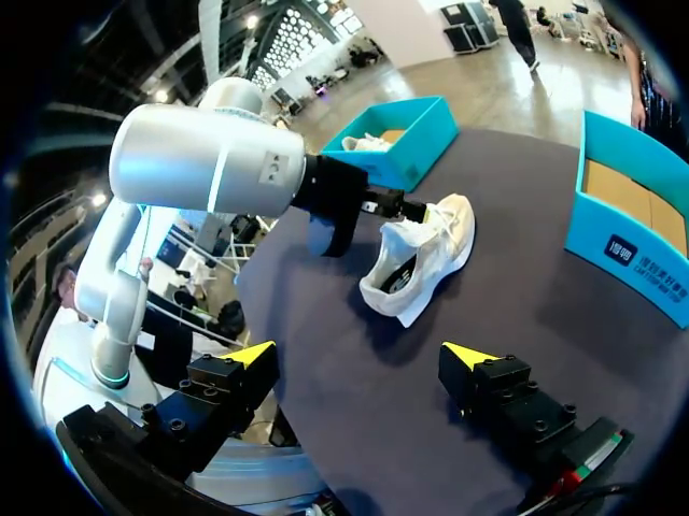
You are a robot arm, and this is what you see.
(1) In the actual world, the shoe at (422, 253) is how far from pixel (355, 457) in centimetres? Reply in plain English.
Solution: From the shoe at (422, 253) to pixel (355, 457) it is 39.7 cm.
(2) As seen in the photo, which lies farther from the camera: pixel (529, 137) or pixel (534, 188)? Reply in plain English.
Solution: Depth comparison of pixel (529, 137) and pixel (534, 188): the farther is pixel (529, 137).
(3) How far is the shoe at (422, 253) from me, looking through this camera in centimetres? Reply in plain English.
Solution: From the lens, the shoe at (422, 253) is about 34.3 cm away.
(4) Pixel (423, 242) is how far from the camera in centimetres? Reply in plain English.
Solution: Pixel (423, 242) lies at roughly 34.3 cm from the camera.
(5) What depth does the camera see pixel (397, 303) at in centimetres? Reply in plain English.
Solution: The depth of pixel (397, 303) is 36.0 cm.
